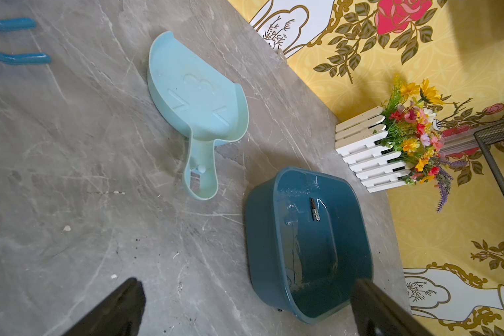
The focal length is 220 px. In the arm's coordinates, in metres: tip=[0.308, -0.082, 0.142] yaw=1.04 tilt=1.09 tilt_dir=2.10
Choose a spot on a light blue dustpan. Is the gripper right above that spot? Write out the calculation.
Light blue dustpan: pixel (197, 100)
Where the gripper would land: (134, 282)
Offset right in the picture ~ 0.041 m
Offset up in the picture ~ 0.201 m
Picture right, in the arm's axes = (cos(yaw), sin(yaw)) = (cos(1.04), sin(1.04)) = (0.506, 0.862)
Picture up, in the arm's axes = (-sin(yaw), cos(yaw)) = (-0.862, 0.506)
Move = offset right * picture right + offset up * picture up = 0.041 * (0.506, 0.862) + 0.201 * (-0.862, 0.506) = (-0.153, 0.137) m
Goal = tip + move = (0.308, -0.082) + (-0.153, 0.137) = (0.155, 0.055) m
Distance to move = sqrt((-0.153)**2 + 0.137**2) = 0.205 m
Lined up (within 0.02 m)? 0.205 >= 0.02, so no
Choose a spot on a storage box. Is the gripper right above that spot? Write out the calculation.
Storage box: pixel (262, 248)
Where the gripper would land: (134, 282)
Offset right in the picture ~ 0.125 m
Offset up in the picture ~ 0.029 m
Picture right, in the arm's axes = (cos(yaw), sin(yaw)) = (cos(1.04), sin(1.04)) = (0.506, 0.862)
Picture up, in the arm's axes = (-sin(yaw), cos(yaw)) = (-0.862, 0.506)
Move = offset right * picture right + offset up * picture up = 0.125 * (0.506, 0.862) + 0.029 * (-0.862, 0.506) = (0.038, 0.122) m
Goal = tip + move = (0.308, -0.082) + (0.038, 0.122) = (0.346, 0.040) m
Distance to move = sqrt(0.038**2 + 0.122**2) = 0.128 m
Lined up (within 0.02 m)? 0.128 >= 0.02, so no
